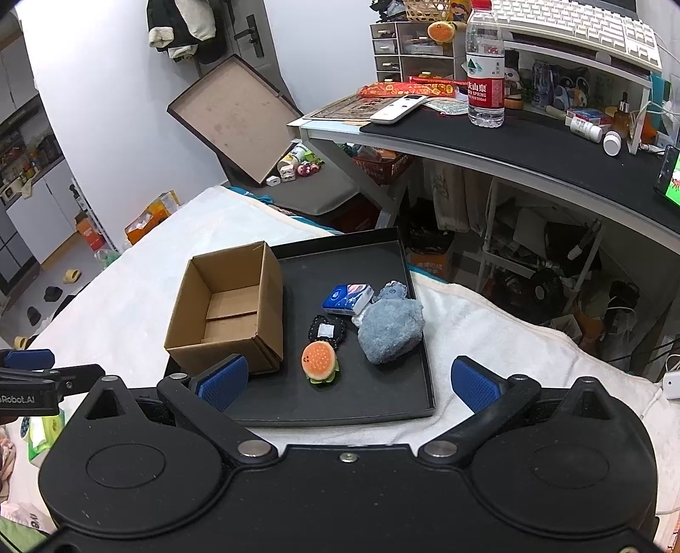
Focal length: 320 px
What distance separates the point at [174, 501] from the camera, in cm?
3.7 cm
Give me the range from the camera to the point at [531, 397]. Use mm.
73 mm
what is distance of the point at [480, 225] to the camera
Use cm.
76.5 cm
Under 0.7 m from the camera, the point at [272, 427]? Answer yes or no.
yes
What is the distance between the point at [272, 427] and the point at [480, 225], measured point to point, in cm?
68.0 cm
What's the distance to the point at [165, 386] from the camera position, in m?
0.075 m
